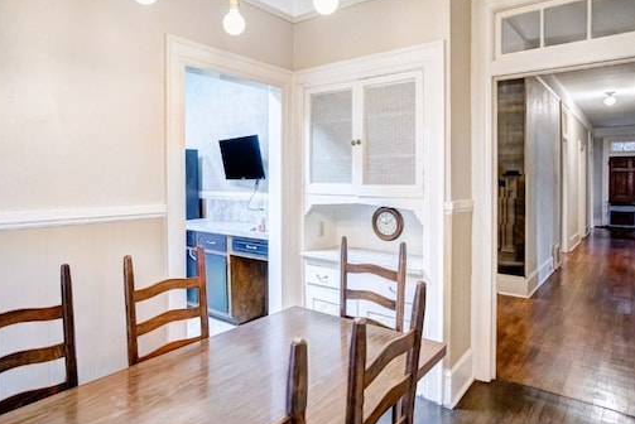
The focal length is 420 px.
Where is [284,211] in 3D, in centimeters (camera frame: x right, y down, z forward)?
(-25, -1, 318)

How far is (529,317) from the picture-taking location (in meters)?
4.19

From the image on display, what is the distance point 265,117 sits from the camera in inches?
165

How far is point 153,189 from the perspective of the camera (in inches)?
90.0

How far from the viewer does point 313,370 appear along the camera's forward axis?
146 centimetres

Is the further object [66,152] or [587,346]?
[587,346]

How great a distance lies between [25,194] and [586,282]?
615 cm

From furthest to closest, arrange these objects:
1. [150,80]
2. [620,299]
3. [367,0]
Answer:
[620,299] → [367,0] → [150,80]

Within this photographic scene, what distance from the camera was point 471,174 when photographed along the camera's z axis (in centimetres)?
285

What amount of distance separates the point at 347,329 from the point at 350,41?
2038 mm

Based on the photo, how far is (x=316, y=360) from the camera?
1539 millimetres

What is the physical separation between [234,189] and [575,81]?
494 centimetres

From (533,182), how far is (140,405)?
4885 mm

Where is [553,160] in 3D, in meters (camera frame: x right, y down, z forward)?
(3.45, -0.75, 6.16)

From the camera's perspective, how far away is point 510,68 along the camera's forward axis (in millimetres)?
2681

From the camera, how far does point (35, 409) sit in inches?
46.4

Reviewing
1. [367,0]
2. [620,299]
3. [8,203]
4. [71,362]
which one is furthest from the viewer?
[620,299]

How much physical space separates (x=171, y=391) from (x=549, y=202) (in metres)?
5.98

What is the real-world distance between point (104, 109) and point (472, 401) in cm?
272

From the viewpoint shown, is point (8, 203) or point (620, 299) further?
point (620, 299)

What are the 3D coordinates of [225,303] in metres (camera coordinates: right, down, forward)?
(-0.86, 0.85, 3.92)

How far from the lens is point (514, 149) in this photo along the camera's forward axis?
479cm

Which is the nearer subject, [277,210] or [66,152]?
[66,152]
